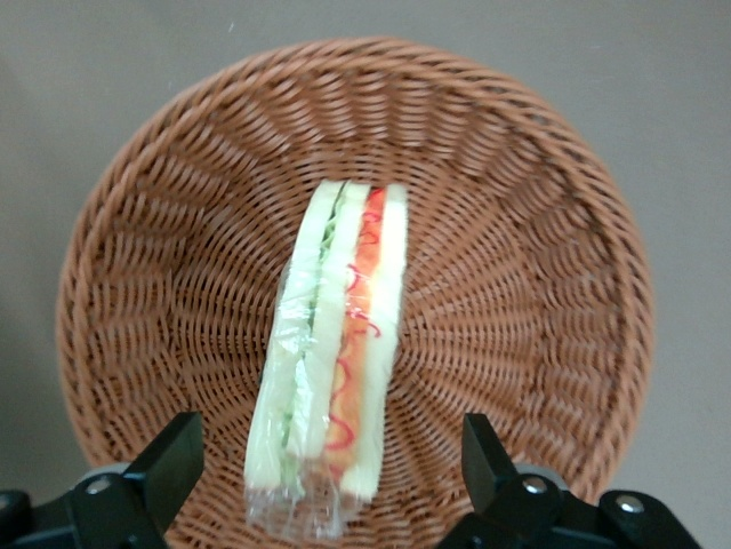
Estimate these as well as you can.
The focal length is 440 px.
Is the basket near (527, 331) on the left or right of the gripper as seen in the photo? right
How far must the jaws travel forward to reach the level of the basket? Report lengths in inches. 4.0
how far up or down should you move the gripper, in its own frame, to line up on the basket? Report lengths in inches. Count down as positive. -0.2
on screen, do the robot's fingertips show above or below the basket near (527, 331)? below
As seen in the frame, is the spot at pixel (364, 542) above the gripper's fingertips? no
